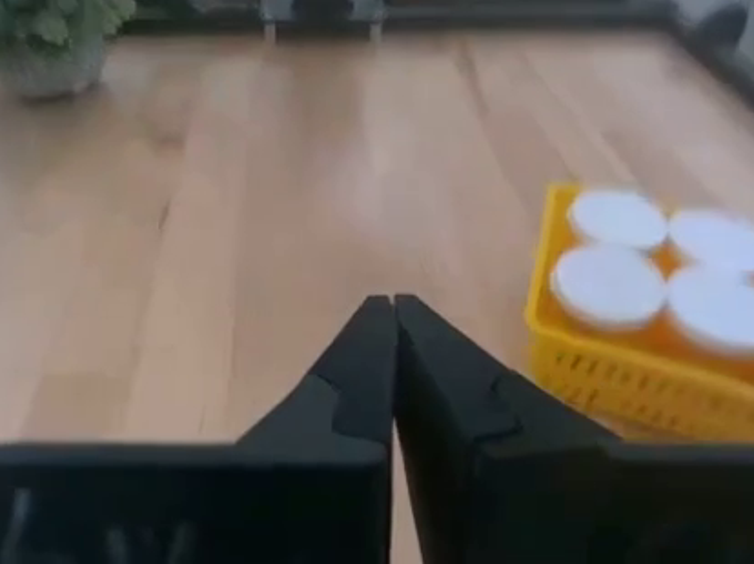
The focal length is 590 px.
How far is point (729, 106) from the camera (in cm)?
51.1
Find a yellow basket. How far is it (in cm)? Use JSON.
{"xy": [609, 379], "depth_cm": 25.8}
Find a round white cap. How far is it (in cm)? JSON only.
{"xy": [725, 312], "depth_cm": 24.3}
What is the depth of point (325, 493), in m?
0.034
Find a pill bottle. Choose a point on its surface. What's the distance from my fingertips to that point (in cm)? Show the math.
Where the fingertips would meet: at (385, 336), depth: about 10.9 cm
Pill bottle: at (612, 217), depth: about 28.8 cm
Ahead = object depth - fingertip depth = 28.8 - 10.9 = 17.9 cm
Right of the fingertips: about 12.9 cm
Down from the fingertips: about -2.7 cm
Distance = sqrt(ahead^2 + right^2 + down^2) = sqrt(17.9^2 + 12.9^2 + (-2.7)^2) = 22.2 cm
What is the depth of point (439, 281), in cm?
34.9
